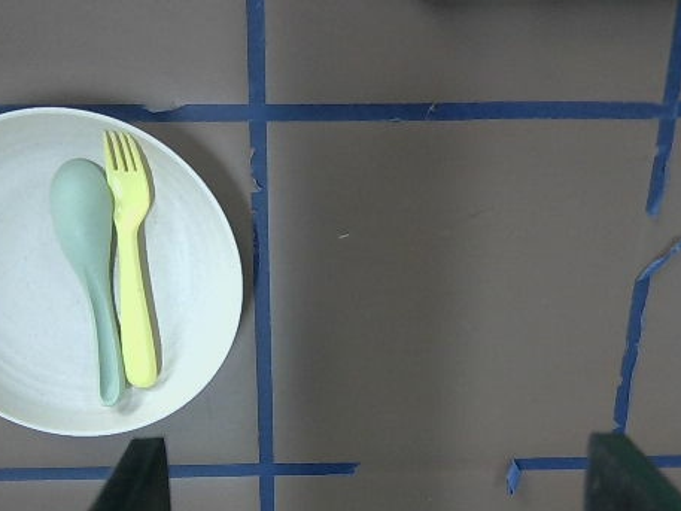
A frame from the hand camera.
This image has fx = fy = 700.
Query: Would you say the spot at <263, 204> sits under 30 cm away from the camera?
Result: No.
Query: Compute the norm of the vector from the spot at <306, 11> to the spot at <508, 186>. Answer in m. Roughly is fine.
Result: 0.16 m.
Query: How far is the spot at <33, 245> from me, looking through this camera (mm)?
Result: 421 mm.
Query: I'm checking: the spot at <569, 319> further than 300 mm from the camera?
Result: Yes.
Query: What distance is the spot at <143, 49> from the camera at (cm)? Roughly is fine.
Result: 39 cm.
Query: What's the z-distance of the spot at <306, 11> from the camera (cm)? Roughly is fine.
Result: 39 cm.
